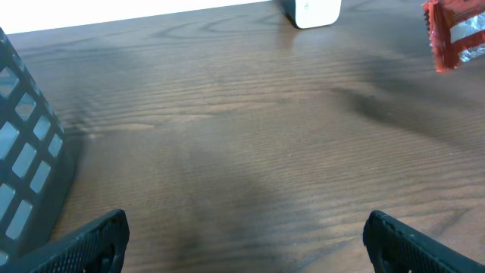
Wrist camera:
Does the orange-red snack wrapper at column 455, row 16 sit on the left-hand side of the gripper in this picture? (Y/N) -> N
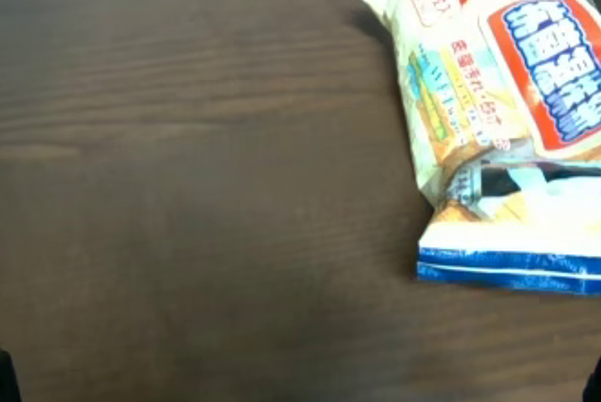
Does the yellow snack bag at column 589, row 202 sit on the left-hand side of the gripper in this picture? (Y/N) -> N
